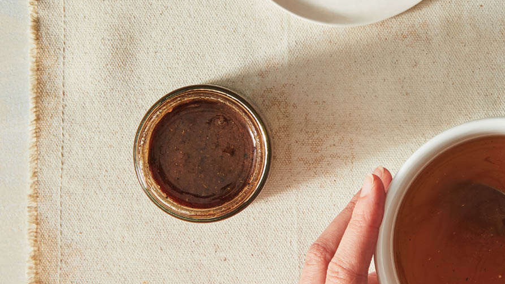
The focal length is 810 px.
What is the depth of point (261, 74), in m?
0.38
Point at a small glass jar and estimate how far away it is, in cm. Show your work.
Position in the image: (202, 153)
Edge pixels: (150, 108), (253, 198)
Size in pixels = sqrt((253 - 150)^2 + (198 - 108)^2) = 137 px
True size: about 6.4 cm
Depth = focal length * true size / size in pixels = 810 * 6.4 / 137 = 37.8 cm
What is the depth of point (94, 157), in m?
0.39
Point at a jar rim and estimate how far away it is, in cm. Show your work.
Position in the image: (168, 107)
Edge pixels: (139, 125), (266, 179)
Size in pixels = sqrt((266 - 139)^2 + (179 - 125)^2) = 138 px
True size: about 6.4 cm
Depth = focal length * true size / size in pixels = 810 * 6.4 / 138 = 37.6 cm
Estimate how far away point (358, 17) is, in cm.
37.2
